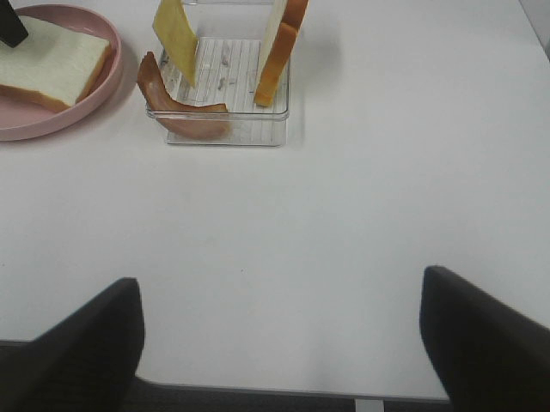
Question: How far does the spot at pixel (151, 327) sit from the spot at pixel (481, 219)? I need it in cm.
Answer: 29.0 cm.

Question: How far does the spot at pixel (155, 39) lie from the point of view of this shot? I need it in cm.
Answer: 52.8 cm.

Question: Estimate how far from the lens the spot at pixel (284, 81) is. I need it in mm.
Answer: 472 mm.

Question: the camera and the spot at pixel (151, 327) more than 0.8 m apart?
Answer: Nope.

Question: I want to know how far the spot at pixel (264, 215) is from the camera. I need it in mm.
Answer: 385 mm.

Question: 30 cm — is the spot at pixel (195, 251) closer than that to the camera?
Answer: Nope.

